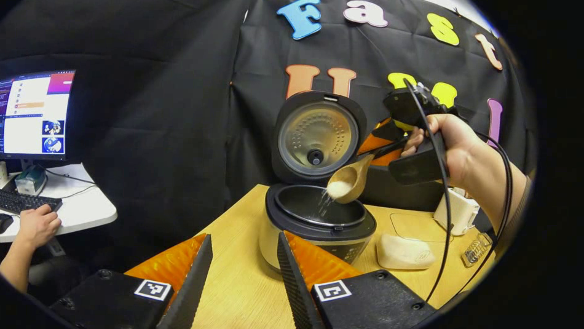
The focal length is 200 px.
- pixel (254, 192) z distance from camera: 80.6 cm.
- camera depth of pixel (107, 218): 27.8 cm.
- Euclidean the light wood-grain table at (240, 294)–the open rice cooker at (318, 225): 19.9 cm.
